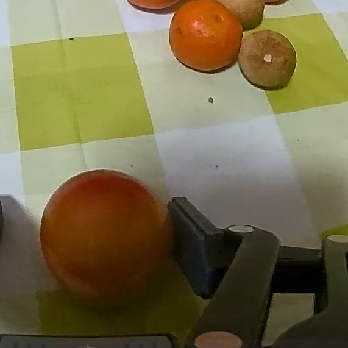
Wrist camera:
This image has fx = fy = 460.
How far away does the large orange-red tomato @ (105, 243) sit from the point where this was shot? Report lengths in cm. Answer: 12.1 cm
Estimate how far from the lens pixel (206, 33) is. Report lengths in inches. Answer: 7.2 in
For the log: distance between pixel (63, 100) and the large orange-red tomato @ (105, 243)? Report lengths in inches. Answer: 3.3 in
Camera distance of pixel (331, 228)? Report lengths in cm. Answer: 17.8 cm
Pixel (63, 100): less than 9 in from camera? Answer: yes
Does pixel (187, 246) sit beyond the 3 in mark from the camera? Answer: yes
